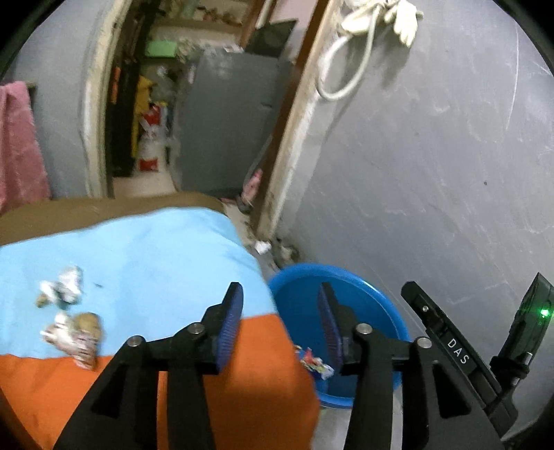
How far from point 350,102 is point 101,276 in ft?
2.730

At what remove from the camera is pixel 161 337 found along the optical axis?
12.1 cm

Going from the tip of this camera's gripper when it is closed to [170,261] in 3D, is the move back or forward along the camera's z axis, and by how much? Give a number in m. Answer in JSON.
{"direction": "forward", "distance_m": 0.041}

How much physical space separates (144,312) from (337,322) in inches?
5.59

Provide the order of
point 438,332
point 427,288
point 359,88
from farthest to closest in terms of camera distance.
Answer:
point 359,88 > point 427,288 > point 438,332

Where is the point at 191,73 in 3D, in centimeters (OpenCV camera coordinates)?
(-41.0, -75.7, 73.2)

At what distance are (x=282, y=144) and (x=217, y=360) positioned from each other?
825 mm

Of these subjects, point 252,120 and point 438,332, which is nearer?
point 438,332

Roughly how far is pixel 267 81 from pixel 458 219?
100.6cm

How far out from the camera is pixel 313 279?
38.9 centimetres

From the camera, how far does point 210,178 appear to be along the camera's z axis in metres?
1.105

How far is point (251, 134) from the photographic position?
1.026 meters

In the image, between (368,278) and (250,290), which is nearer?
(250,290)

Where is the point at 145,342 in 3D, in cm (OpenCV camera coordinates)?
(-5.5, 4.5, 6.6)

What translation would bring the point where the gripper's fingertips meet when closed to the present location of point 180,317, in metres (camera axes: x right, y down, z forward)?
(-0.072, 0.028, 0.005)

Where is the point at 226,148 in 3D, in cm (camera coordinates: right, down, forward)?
(-26.9, -44.1, 102.4)

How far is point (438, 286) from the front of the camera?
0.452 metres

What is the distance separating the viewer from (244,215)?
3.871 ft

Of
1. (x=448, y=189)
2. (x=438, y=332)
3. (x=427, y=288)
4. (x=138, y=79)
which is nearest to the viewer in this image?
(x=438, y=332)

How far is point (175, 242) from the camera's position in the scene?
0.615 ft

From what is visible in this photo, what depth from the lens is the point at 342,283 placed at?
1.296ft

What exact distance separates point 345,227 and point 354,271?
163 mm

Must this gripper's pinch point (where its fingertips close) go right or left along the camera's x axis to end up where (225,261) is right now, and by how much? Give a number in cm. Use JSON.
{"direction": "left", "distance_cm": 4.7}

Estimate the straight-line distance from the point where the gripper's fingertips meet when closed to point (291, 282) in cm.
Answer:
23.7

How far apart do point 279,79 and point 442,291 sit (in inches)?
44.72

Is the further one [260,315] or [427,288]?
[427,288]

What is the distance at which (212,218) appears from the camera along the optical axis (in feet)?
0.764
